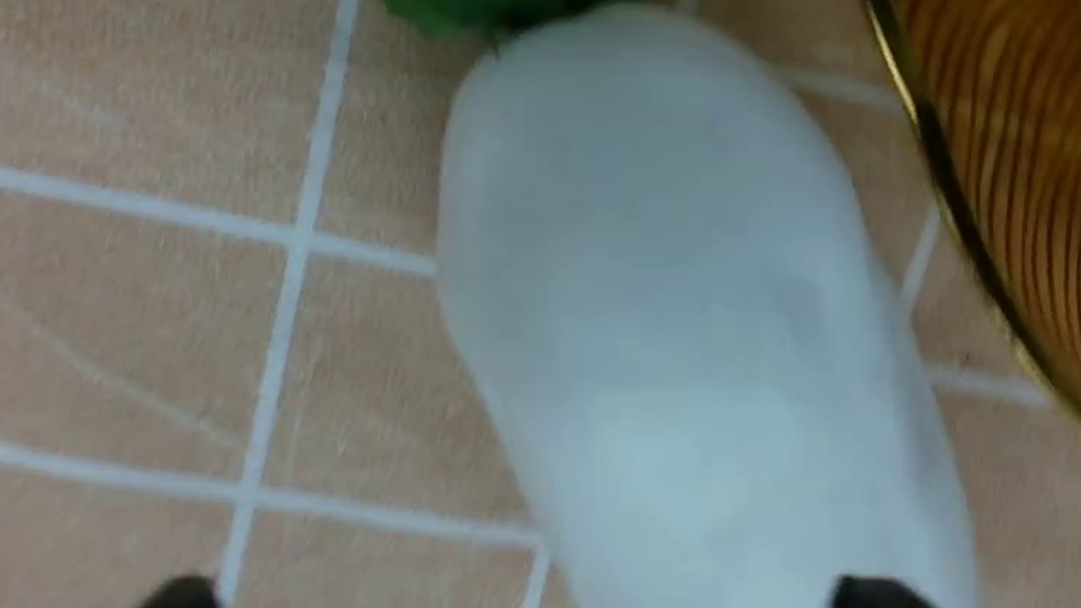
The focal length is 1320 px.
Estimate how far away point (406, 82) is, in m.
0.194
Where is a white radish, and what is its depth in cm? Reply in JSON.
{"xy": [673, 309], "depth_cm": 15.3}
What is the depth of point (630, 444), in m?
0.157
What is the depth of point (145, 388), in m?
0.197
